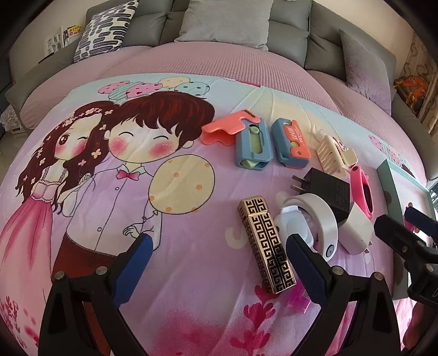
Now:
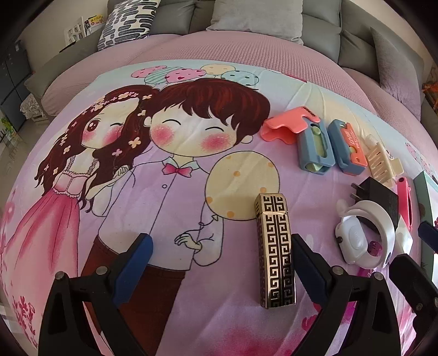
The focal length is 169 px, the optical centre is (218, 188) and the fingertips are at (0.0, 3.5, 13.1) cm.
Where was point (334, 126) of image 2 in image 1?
[277, 124]
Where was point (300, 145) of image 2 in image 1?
[237, 144]
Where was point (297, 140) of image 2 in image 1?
[235, 140]
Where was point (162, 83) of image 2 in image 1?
[123, 98]
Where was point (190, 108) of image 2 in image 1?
[142, 120]
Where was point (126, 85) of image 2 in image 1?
[93, 101]
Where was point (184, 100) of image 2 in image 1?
[138, 113]
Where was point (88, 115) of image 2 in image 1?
[60, 130]
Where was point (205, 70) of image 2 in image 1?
[162, 84]
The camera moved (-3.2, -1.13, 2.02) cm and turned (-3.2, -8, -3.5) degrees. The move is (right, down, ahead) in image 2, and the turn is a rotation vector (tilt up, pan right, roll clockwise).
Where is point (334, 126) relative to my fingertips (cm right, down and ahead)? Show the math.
Same point in image 1: (277, 124)
Lens distortion: too large to triangulate
Depth ≈ 15.2 cm
Right of the camera ≈ 13.5 cm
Down from the camera ≈ -7.3 cm
Offset = (right, down, depth) - fingertips = (13.5, -7.3, 15.2) - (0.0, 3.5, 13.1) = (13.5, -10.8, 2.1) cm
If I closed now, would that point be between the fingertips? no
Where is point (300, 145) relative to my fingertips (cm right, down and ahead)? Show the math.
Same point in image 1: (237, 144)
Lens distortion: too large to triangulate
Depth ≈ 14.0 cm
Right of the camera ≈ 7.7 cm
Down from the camera ≈ -4.1 cm
Offset = (right, down, depth) - fingertips = (7.7, -4.1, 14.0) - (0.0, 3.5, 13.1) = (7.7, -7.6, 0.9) cm
If I closed now, would that point be between the fingertips? no
